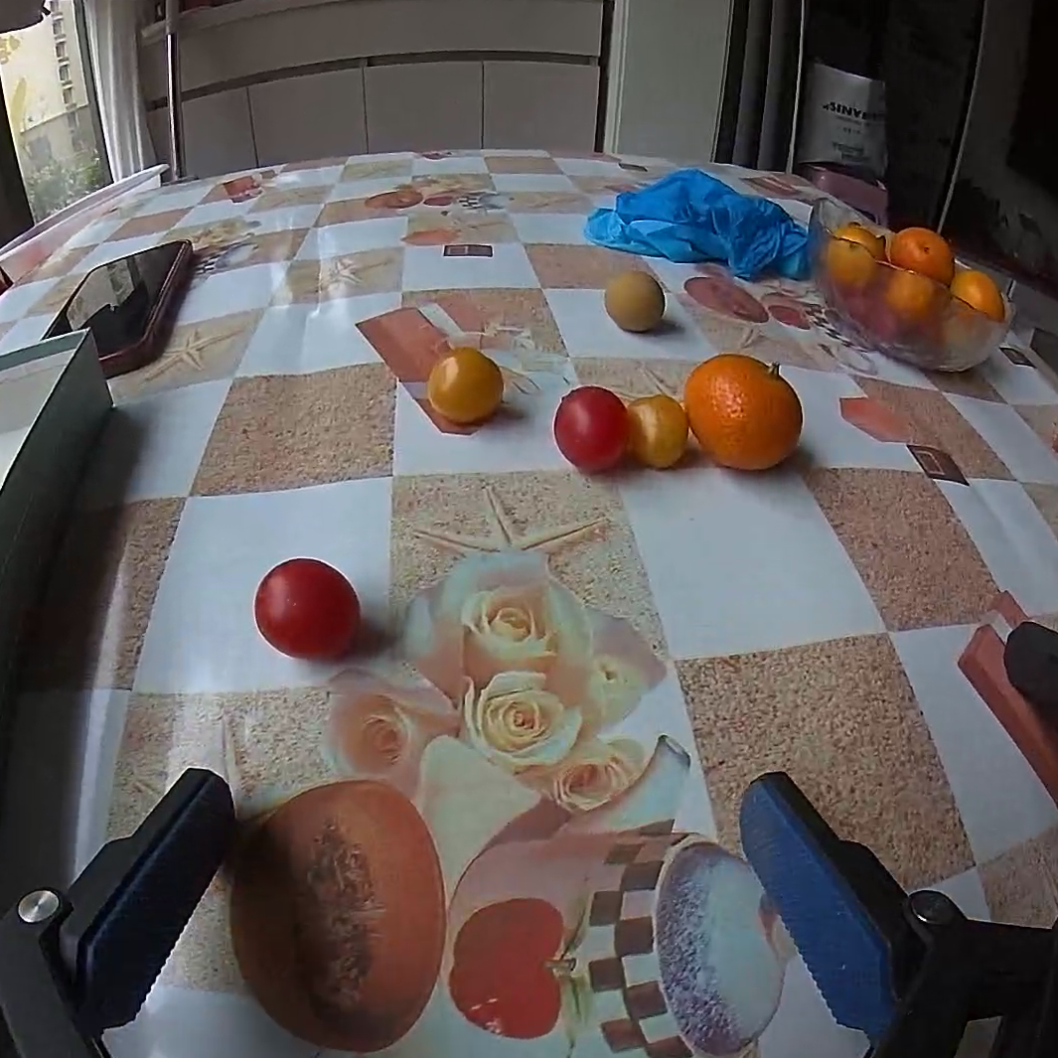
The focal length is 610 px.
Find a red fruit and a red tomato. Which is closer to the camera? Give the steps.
Red fruit: at (505, 986), depth: about 9.3 cm
Red tomato: at (306, 605), depth: about 12.2 cm
Compare the depths: 9.3 < 12.2
Answer: red fruit
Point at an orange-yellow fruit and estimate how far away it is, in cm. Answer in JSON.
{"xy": [741, 407], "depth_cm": 15.6}
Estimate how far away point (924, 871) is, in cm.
10.0
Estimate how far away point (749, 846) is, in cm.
10.3
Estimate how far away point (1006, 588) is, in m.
0.15
